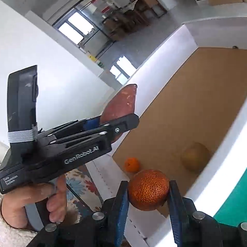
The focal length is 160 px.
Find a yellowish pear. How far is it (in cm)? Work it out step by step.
Pixel: (196, 157)
Edges: (186, 169), (204, 145)
Apparent span = √((204 - 186)² + (169 - 145)²) = 30 px
Physical span ≈ 4.7 cm
Distance = focal length · physical span / apparent span = 160 · 4.7 / 30 = 25.1 cm
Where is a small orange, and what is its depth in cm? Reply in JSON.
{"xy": [132, 164], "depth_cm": 32.1}
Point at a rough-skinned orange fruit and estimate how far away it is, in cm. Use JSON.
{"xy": [148, 189], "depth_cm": 11.1}
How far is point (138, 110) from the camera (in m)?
0.420
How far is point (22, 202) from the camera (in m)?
0.110
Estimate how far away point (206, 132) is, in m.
0.263
